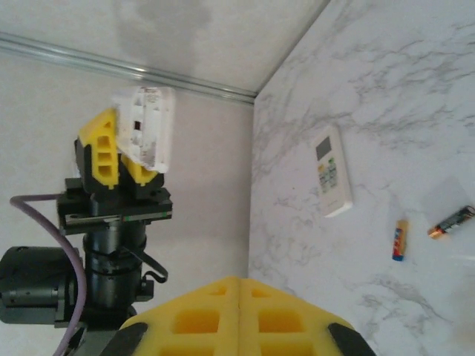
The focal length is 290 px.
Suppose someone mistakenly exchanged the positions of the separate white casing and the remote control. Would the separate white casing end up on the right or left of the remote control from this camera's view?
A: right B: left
A: right
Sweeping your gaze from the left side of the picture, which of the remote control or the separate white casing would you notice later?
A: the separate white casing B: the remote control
B: the remote control
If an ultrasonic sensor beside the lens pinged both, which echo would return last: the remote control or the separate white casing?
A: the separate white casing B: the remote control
B: the remote control
